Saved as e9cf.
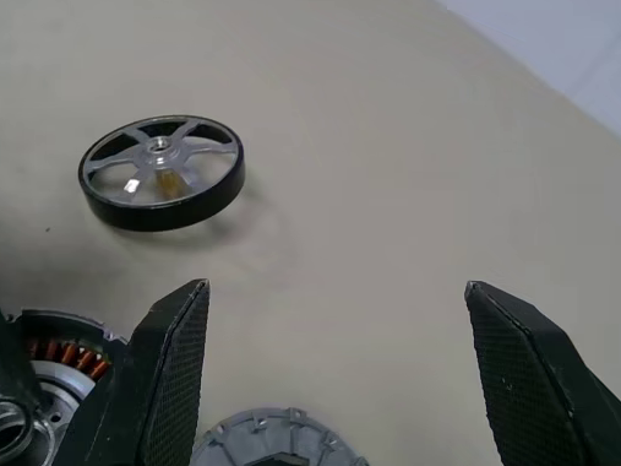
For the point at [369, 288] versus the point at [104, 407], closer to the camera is the point at [104, 407].
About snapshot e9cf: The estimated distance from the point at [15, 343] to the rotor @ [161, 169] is 0.09 metres.
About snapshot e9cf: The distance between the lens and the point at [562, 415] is 0.07 metres.
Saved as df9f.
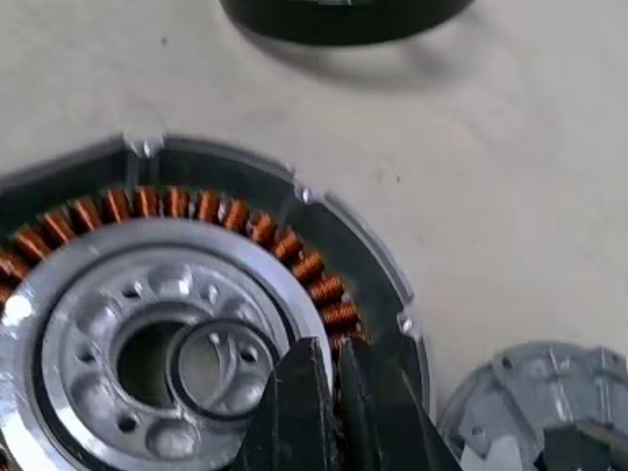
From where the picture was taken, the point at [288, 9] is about 0.14 metres away.
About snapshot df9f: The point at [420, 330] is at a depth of 0.10 metres.
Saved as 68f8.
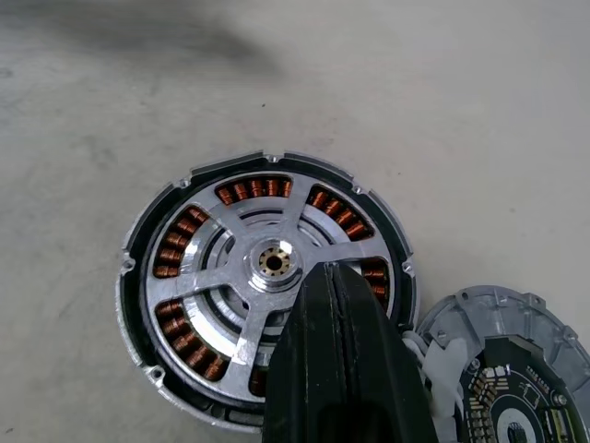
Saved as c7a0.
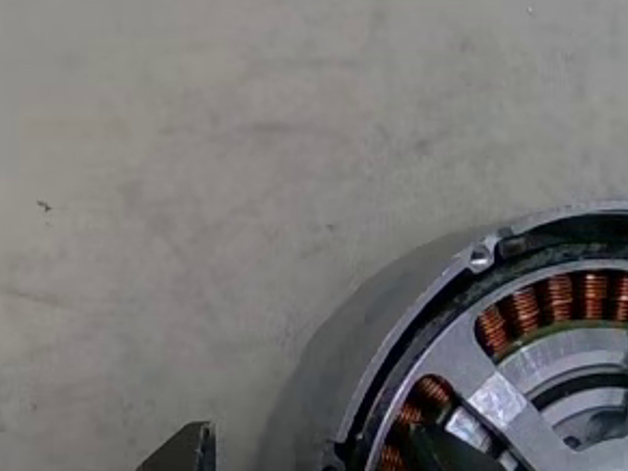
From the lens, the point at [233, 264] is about 0.11 metres away.
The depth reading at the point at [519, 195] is 0.13 metres.
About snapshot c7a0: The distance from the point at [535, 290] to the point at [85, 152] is 0.06 metres.
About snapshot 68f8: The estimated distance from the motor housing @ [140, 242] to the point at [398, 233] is 0.08 metres.
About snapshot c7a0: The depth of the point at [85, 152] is 0.11 metres.
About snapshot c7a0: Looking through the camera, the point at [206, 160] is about 0.11 metres away.
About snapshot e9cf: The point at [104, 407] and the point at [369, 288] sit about 0.15 metres from each other.
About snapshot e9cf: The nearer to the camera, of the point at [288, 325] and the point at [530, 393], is the point at [530, 393].
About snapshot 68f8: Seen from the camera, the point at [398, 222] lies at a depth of 0.12 metres.
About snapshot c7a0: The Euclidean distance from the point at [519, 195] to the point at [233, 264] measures 0.05 metres.
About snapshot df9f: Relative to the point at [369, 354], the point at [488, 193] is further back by 0.07 metres.
